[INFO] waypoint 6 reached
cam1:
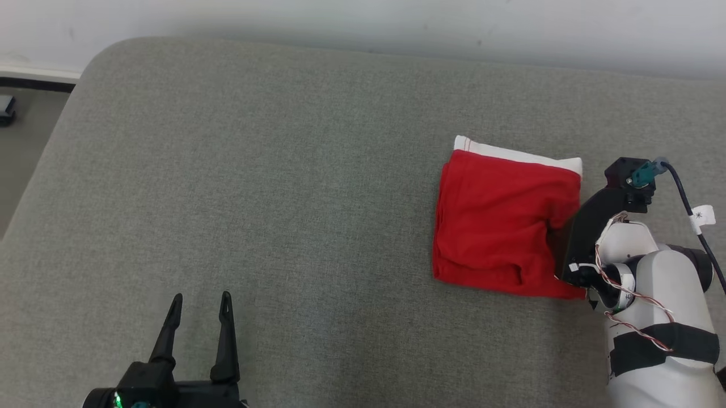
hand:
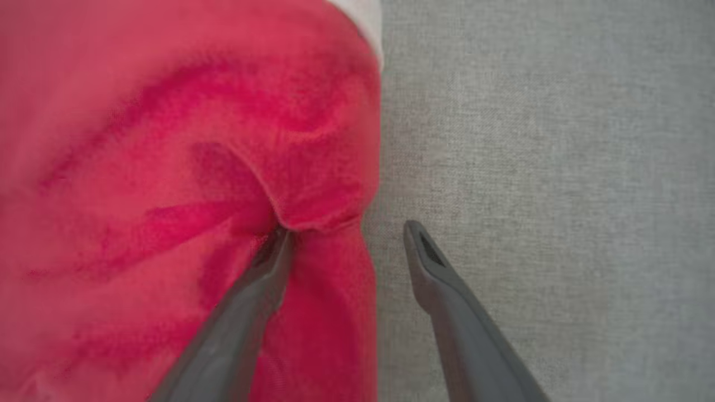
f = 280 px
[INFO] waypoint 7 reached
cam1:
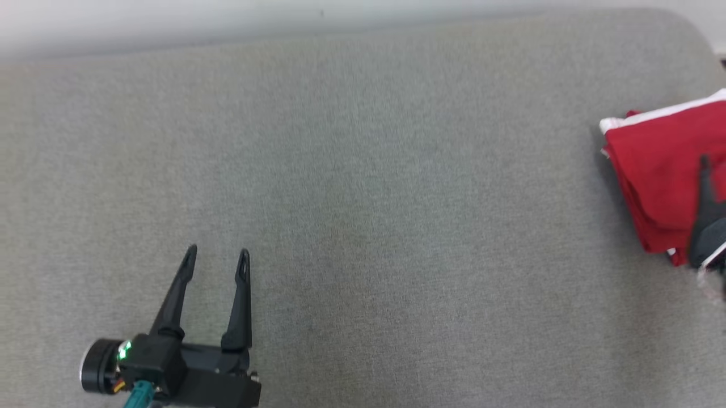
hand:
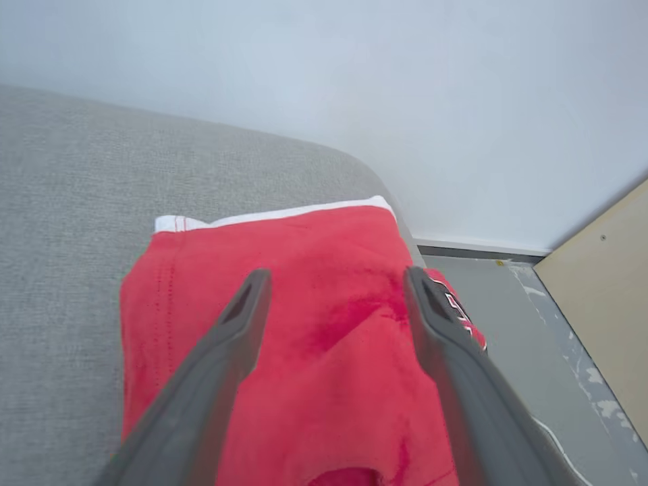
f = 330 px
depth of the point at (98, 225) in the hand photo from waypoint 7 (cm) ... 21.9
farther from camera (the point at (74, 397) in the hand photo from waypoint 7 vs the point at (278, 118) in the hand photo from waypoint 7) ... point at (278, 118) in the hand photo from waypoint 7
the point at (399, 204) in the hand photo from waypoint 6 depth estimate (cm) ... 11.6
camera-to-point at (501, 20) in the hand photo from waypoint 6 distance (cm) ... 11.8
